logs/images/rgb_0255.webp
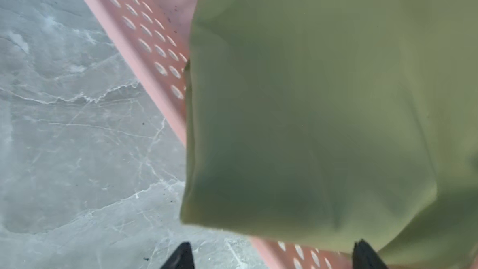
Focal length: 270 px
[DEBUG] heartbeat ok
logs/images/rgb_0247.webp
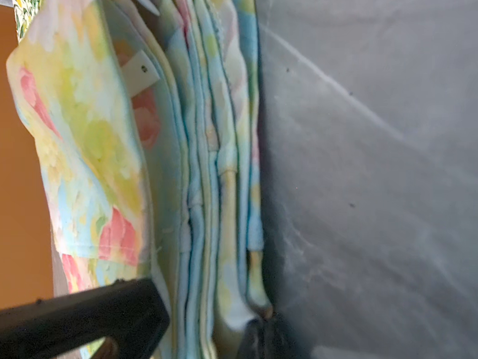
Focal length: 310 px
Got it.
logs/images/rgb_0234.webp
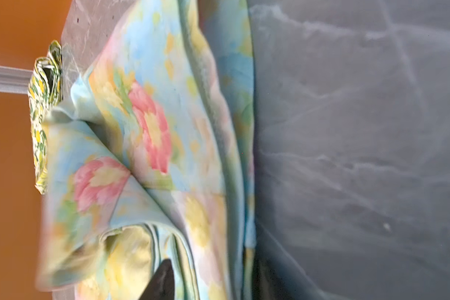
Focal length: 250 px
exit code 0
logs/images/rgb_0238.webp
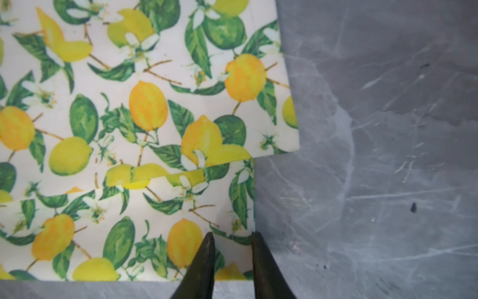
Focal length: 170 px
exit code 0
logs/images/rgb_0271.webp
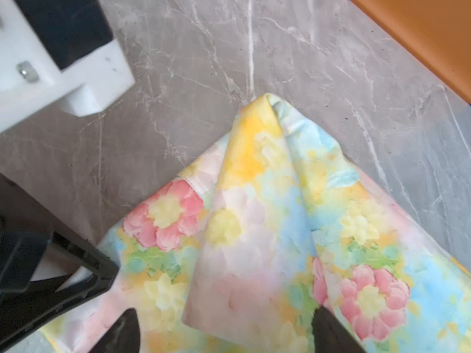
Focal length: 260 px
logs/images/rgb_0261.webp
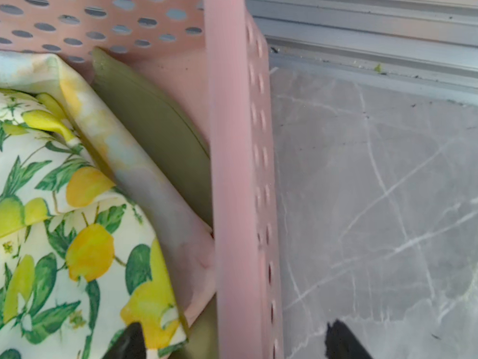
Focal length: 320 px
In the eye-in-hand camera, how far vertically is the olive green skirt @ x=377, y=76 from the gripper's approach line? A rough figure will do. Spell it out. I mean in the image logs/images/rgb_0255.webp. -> Up two centimetres
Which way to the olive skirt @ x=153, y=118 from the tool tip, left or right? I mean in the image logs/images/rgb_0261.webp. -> Left
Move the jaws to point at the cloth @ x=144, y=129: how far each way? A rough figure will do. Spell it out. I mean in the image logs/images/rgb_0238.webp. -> Left five centimetres and up five centimetres
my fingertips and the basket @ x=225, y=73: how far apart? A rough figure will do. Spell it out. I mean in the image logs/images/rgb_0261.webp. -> Seven centimetres
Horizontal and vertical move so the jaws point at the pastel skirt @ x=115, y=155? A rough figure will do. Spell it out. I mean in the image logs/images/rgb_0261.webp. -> Left six centimetres and up two centimetres
